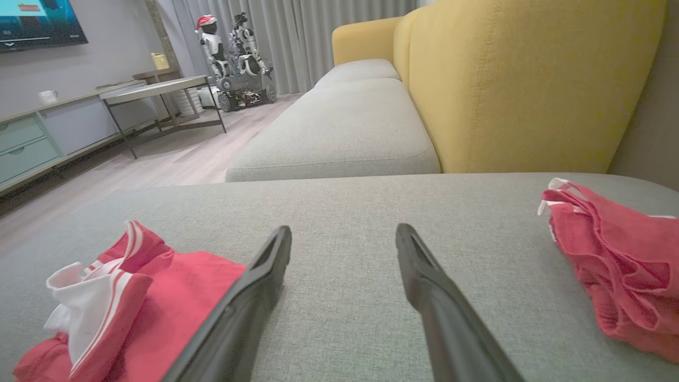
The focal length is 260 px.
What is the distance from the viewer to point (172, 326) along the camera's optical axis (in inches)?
7.94

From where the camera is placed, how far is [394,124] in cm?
72.6

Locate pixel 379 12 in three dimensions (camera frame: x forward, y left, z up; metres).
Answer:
(3.090, -0.476, 2.407)

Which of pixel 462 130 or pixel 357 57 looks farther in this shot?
pixel 357 57

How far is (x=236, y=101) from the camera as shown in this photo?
10.207 feet

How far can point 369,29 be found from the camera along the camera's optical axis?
245.6cm

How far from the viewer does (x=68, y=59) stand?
2.033 m

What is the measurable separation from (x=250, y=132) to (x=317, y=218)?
6.953 feet

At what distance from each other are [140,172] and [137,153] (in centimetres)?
54.0

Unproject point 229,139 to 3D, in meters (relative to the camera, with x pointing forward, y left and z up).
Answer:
(2.118, 0.898, 0.595)

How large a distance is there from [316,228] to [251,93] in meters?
3.345

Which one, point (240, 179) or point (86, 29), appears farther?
point (86, 29)

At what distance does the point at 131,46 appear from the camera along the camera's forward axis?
2.562 meters

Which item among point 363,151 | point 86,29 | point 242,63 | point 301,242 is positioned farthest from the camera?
point 242,63

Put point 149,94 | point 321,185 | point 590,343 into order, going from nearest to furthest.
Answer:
point 590,343
point 321,185
point 149,94

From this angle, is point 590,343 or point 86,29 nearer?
point 590,343

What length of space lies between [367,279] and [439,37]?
2.300 ft

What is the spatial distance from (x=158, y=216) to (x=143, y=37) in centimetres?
344.3

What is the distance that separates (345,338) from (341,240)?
0.116 meters

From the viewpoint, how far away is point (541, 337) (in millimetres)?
189

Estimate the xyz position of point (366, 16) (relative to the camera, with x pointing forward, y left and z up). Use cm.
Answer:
(312.8, -32.0, 238.0)

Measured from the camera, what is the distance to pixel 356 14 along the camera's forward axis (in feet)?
10.240

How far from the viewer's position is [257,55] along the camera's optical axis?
10.166 feet
